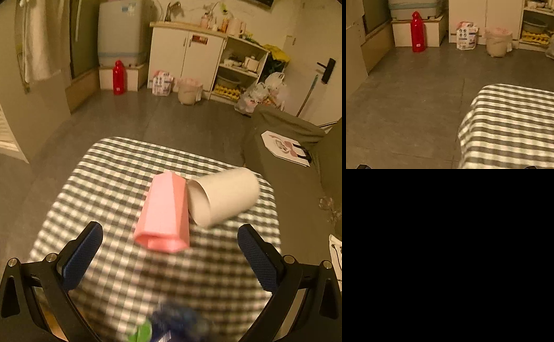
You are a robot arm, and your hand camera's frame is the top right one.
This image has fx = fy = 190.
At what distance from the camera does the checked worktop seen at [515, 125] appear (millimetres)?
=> 286 millimetres or so.
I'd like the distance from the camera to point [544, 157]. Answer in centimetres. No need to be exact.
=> It's about 23 centimetres away.
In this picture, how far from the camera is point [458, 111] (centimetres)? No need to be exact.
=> Around 108 centimetres.
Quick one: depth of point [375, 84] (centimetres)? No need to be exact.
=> It's roughly 133 centimetres from the lens.
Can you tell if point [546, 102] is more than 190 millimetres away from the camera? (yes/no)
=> yes
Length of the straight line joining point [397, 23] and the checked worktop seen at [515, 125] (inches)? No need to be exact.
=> Roughly 68 inches.
